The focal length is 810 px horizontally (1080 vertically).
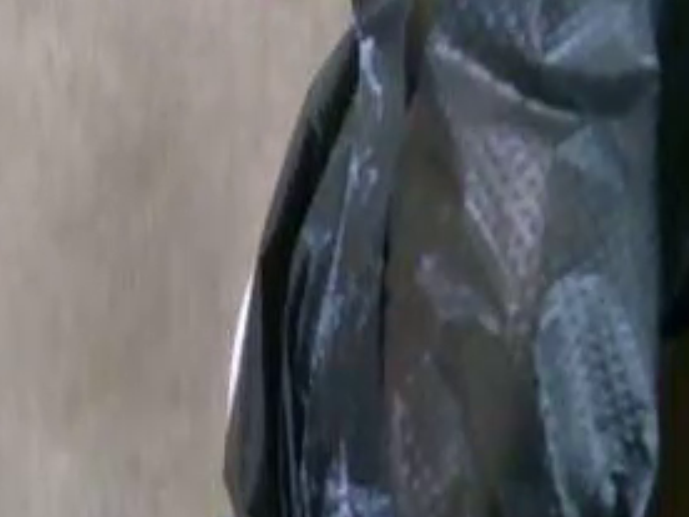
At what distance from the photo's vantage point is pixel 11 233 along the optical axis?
0.455 m

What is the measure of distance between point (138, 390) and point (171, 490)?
50 millimetres

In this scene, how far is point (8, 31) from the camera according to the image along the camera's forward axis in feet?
1.559

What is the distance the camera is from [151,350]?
489 millimetres

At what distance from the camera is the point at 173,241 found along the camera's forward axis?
51.1 cm

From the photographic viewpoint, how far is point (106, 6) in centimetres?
51.3

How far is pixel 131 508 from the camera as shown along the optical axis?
1.524 feet

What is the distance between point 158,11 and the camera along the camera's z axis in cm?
53.2

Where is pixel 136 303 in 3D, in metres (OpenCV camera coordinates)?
(-0.128, 0.021, 0.489)

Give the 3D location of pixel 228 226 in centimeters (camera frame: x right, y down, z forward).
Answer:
(-7.6, -1.5, 53.4)

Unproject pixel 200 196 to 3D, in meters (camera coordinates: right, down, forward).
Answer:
(-0.093, -0.029, 0.527)

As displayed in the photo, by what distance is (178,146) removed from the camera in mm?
524

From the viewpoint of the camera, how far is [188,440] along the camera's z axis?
49.2 centimetres
